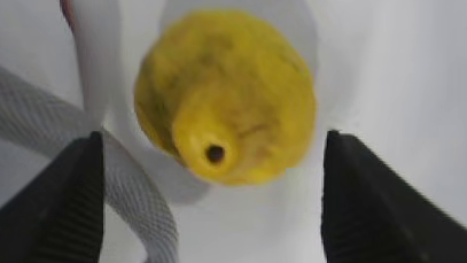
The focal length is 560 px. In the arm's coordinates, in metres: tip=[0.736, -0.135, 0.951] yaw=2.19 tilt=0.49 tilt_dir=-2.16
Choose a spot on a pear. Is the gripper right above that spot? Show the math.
Pear: at (226, 98)
Going straight down, the gripper lands at: (240, 140)
Error right in the image ~ -0.007 m
Error up in the image ~ 0.013 m
Image right, in the arm's axes = (cos(yaw), sin(yaw)) = (cos(2.19), sin(2.19)) = (-0.580, 0.814)
Image up, in the arm's axes = (-sin(yaw), cos(yaw)) = (-0.814, -0.580)
Move = error right * image right + error up * image up = -0.007 * (-0.580, 0.814) + 0.013 * (-0.814, -0.580) = (-0.007, -0.013) m
Goal = tip + move = (0.736, -0.135) + (-0.007, -0.013) = (0.729, -0.148) m
Distance to move = sqrt((-0.007)**2 + (-0.013)**2) = 0.015 m
Lined up (within 0.02 m)? 0.015 < 0.02, so yes
